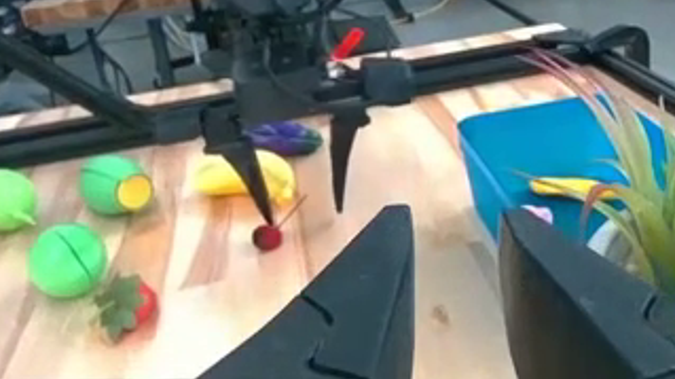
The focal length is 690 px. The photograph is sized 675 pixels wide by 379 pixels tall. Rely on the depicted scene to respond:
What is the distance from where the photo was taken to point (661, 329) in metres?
0.07

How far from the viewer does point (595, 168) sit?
0.51 metres

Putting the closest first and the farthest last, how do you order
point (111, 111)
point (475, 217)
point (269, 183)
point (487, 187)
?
1. point (487, 187)
2. point (475, 217)
3. point (269, 183)
4. point (111, 111)

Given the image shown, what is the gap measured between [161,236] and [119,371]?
14.9 cm

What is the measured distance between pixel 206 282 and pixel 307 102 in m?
0.14

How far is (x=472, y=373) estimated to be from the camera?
373 mm

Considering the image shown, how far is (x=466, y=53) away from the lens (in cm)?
80.0

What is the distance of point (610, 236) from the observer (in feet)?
0.79

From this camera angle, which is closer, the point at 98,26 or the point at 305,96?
the point at 305,96

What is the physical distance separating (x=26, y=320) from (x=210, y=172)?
18.4 cm

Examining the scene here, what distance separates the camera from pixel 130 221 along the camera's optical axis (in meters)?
0.59

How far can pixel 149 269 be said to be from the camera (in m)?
0.52

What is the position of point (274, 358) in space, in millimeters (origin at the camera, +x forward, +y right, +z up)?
(64, -5, -15)

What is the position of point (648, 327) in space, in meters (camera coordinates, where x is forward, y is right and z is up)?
(0.067, 0.031, -0.014)

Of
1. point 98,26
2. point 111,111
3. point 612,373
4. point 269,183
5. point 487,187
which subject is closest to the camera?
point 612,373

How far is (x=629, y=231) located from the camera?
20.1 centimetres

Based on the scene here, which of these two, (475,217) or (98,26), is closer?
(475,217)

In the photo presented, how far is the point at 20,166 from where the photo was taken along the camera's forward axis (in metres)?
0.73

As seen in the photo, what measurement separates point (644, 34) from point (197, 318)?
1.887 feet

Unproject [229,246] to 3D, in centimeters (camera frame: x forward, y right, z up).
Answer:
(52.8, -7.8, -4.1)

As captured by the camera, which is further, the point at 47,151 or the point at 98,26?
the point at 98,26

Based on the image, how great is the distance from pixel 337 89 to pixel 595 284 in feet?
1.39

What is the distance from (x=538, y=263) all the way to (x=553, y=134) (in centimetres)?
44.2
